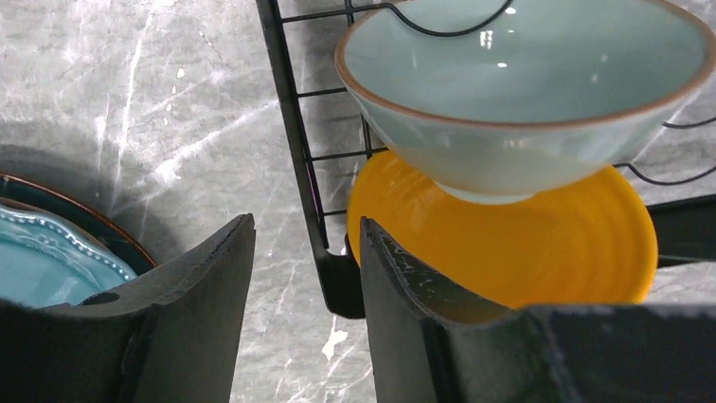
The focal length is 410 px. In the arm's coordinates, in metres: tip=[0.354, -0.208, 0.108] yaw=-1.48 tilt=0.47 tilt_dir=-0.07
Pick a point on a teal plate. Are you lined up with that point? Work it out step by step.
Teal plate: at (4, 251)
Where the gripper would land: (299, 138)
Offset right in the picture ≈ -0.167 m
Offset up in the picture ≈ -0.056 m
Picture right, in the arm's axes = (cos(yaw), sin(yaw)) = (cos(-1.48), sin(-1.48)) = (0.091, -0.996)
Picture up, in the arm's axes = (-sin(yaw), cos(yaw)) = (0.996, 0.091)
Move = offset right × picture right + offset up × picture up = -0.167 × (0.091, -0.996) + (-0.056) × (0.996, 0.091) = (-0.071, 0.161) m
New position = tip + move = (0.354, -0.208) + (-0.071, 0.161) = (0.283, -0.047) m
Distance to move = √((-0.071)² + 0.161²) = 0.176 m
Lined up (within 0.02 m)? 0.176 ≥ 0.02, so no
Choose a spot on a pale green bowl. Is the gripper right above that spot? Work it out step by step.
Pale green bowl: at (587, 78)
Where the gripper would land: (299, 138)
Offset right in the picture ≈ 0.113 m
Offset up in the picture ≈ 0.048 m
Picture right, in the arm's axes = (cos(yaw), sin(yaw)) = (cos(-1.48), sin(-1.48)) = (0.091, -0.996)
Picture up, in the arm's axes = (-sin(yaw), cos(yaw)) = (0.996, 0.091)
Move = offset right × picture right + offset up × picture up = 0.113 × (0.091, -0.996) + 0.048 × (0.996, 0.091) = (0.058, -0.108) m
New position = tip + move = (0.354, -0.208) + (0.058, -0.108) = (0.412, -0.316) m
Distance to move = √(0.058² + (-0.108)²) = 0.123 m
Lined up (within 0.02 m)? 0.123 ≥ 0.02, so no
